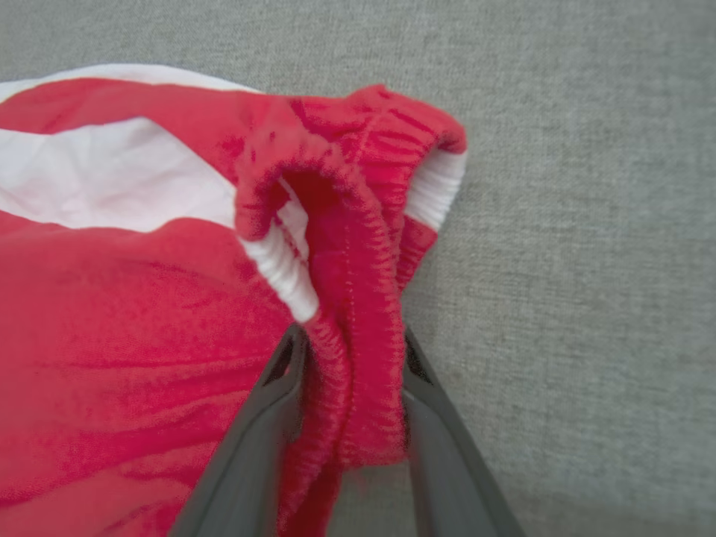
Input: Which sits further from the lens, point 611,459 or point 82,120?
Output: From the camera's viewpoint, the farther of point 82,120 and point 611,459 is point 82,120.
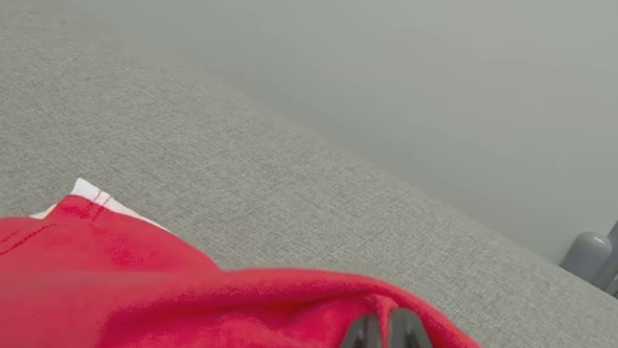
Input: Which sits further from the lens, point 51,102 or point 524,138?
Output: From the camera's viewpoint, the farther of point 524,138 and point 51,102 is point 524,138.
